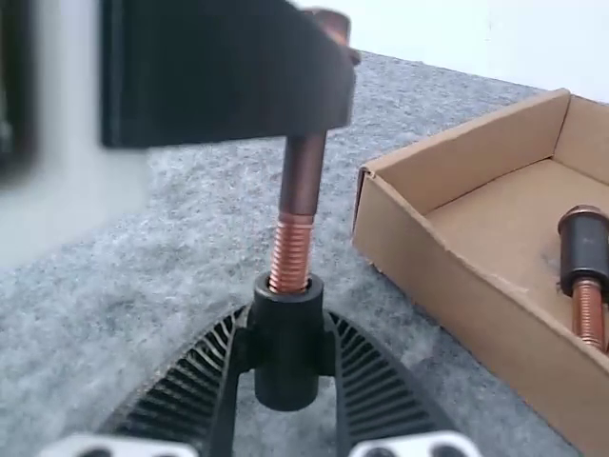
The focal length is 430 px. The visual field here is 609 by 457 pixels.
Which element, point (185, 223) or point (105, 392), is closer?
point (105, 392)

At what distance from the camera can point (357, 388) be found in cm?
8.9

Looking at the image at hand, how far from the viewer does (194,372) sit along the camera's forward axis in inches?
3.60

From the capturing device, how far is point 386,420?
3.14 inches

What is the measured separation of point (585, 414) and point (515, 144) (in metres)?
0.147

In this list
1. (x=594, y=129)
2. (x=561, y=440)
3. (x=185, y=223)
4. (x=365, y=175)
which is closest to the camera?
(x=561, y=440)

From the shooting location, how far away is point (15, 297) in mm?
170

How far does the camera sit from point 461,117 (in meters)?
0.306

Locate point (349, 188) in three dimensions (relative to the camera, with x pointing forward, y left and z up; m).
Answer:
(0.234, -0.019, 0.022)

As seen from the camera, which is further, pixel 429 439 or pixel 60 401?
pixel 60 401

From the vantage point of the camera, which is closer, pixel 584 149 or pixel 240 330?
pixel 240 330

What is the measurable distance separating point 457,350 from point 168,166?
182 millimetres

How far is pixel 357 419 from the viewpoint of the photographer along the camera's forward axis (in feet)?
0.266

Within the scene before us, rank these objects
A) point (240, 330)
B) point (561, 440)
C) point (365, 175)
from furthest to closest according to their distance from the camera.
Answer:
point (365, 175) > point (561, 440) > point (240, 330)

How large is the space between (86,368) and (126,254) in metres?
0.057

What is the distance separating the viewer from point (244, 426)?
13.3 cm

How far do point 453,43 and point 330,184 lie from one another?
221 millimetres

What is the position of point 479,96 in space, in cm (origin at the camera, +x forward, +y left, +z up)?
(33.5, -12.8, 10.3)

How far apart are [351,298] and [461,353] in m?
0.046

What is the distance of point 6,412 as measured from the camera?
0.133 metres

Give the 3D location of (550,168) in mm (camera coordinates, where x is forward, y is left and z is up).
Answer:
(249, -136, 35)

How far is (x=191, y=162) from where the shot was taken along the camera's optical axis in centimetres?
25.1
